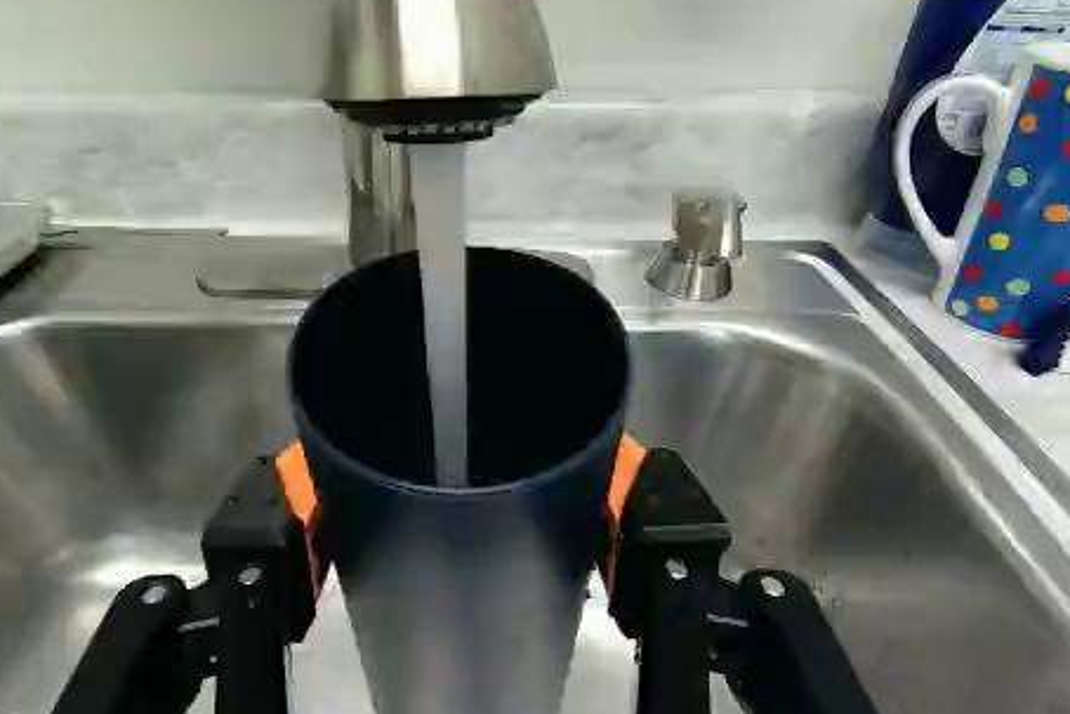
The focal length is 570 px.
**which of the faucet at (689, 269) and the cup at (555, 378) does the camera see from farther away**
It's the faucet.

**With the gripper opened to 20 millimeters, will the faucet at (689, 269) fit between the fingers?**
no

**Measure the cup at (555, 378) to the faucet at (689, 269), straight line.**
24 centimeters

